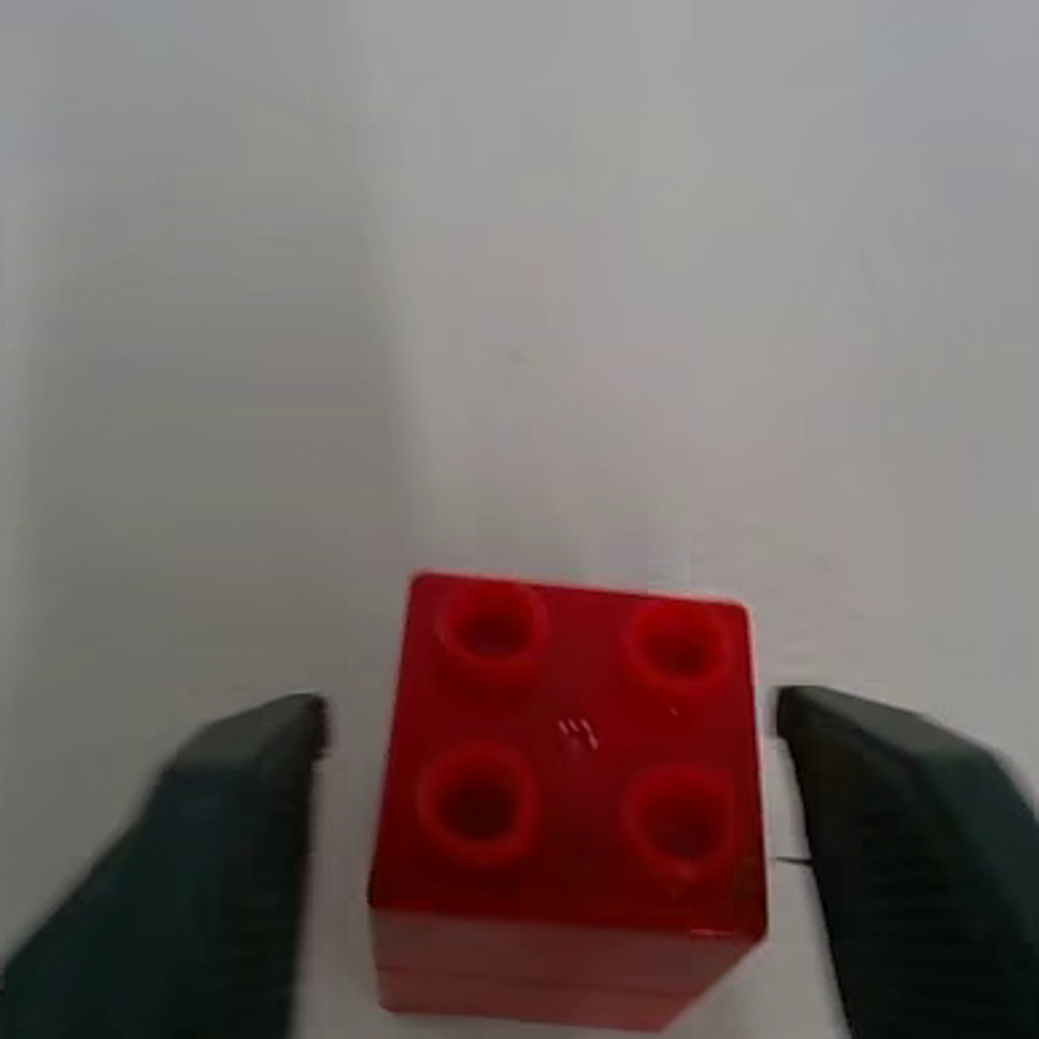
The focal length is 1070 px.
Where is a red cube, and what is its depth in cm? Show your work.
Location: (569, 796)
Edge pixels: (381, 789), (760, 818)
Span in pixels = √((760 - 381)² + (818 - 789)²) = 380 px
Physical span ≈ 3.1 cm
Depth = focal length × physical span / span in pixels = 1070 × 3.1 / 380 = 8.7 cm
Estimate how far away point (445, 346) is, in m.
0.167
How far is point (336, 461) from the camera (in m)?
0.153
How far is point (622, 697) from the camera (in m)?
0.092
